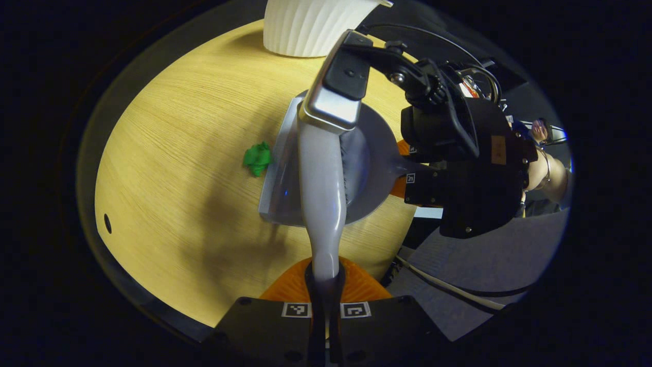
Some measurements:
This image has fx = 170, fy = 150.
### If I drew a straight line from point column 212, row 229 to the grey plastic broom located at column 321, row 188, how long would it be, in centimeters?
18.5 centimeters.

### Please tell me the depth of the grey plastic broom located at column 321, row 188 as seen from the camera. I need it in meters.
0.110 meters.

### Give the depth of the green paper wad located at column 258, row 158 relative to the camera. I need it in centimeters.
19.5 centimeters.

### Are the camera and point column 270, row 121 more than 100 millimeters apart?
Yep.

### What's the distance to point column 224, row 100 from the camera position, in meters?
0.190 meters.

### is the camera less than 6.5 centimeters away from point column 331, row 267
Nope.

